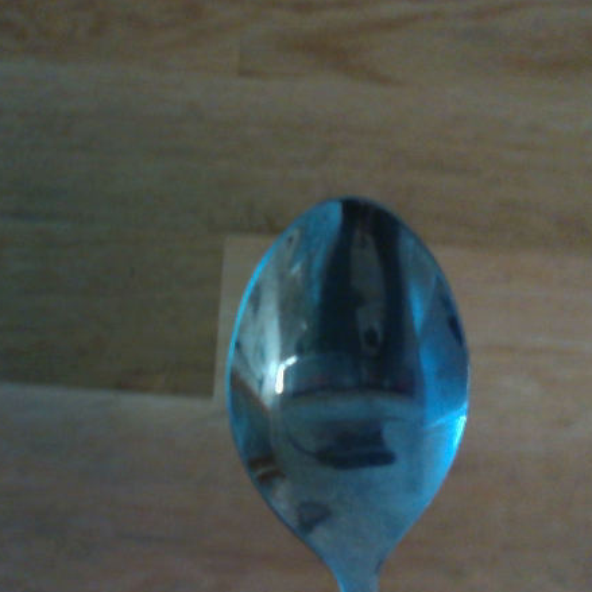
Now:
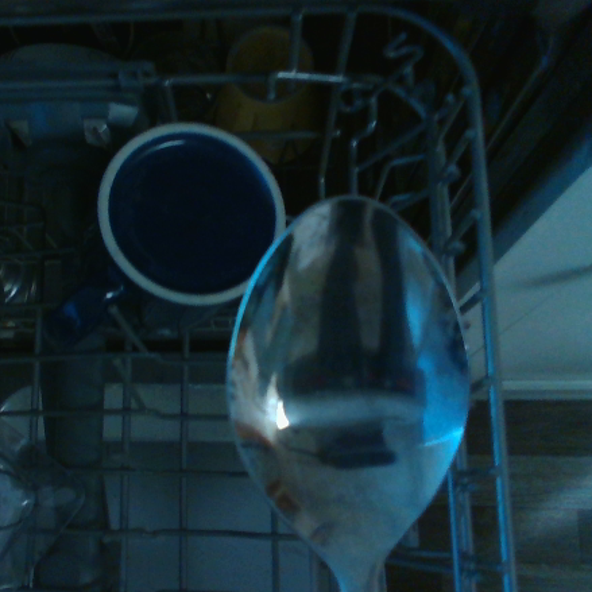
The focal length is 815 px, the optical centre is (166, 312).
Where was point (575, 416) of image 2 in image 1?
out of view
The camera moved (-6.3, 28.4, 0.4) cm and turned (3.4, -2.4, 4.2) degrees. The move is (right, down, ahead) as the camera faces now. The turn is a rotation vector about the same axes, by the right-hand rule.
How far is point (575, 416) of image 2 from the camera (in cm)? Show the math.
In image 1: out of view, so can't triangulate
Depth: about 69.8 cm
